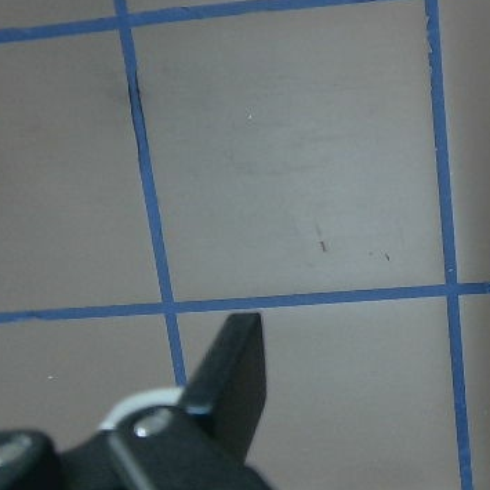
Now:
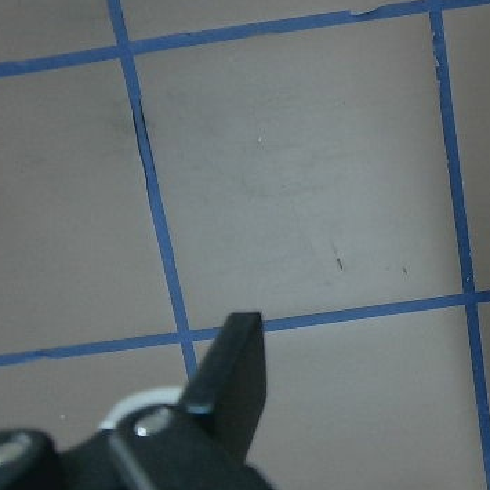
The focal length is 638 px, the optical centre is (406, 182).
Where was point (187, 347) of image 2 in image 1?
[170, 318]
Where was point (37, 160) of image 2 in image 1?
[36, 126]
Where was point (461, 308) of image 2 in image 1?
[443, 299]
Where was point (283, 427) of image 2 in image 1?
hidden
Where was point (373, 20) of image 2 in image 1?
[367, 2]
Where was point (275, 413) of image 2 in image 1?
hidden
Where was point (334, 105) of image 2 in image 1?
[325, 87]
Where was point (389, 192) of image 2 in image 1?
[376, 177]
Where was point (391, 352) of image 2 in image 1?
[370, 338]
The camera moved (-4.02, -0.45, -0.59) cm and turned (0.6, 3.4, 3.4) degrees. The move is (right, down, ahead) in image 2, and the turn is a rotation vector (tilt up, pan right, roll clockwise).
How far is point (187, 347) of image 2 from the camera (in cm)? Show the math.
In image 1: (170, 318)
Lens distortion: small
Without the rotation = (170, 318) rotated by (-0.6, -3.4, -3.4) degrees = (134, 344)
Shift in x = 134 - 187 = -53 px
Pixels from centre = 134 - 406 = -272 px
Depth = (focal length * move right - pixels from centre * move ahead) / shift = (638 * (-4.02) - (-272) * (-0.59)) / (-53) = (-2564.76 - 160.48) / (-53) = -2725.24 / (-53) = 51.4 cm
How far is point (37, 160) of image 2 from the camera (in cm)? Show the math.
In image 1: (36, 126)
Lens distortion: small
Without the rotation = (36, 126) rotated by (-0.6, -3.4, -3.4) degrees = (-19, 155)
Shift in x = -19 - 37 = -56 px
Pixels from centre = -19 - 406 = -425 px
Depth = (focal length * move right - pixels from centre * move ahead) / shift = (638 * (-4.02) - (-425) * (-0.59)) / (-56) = (-2564.76 - 250.75) / (-56) = -2815.51 / (-56) = 50.3 cm
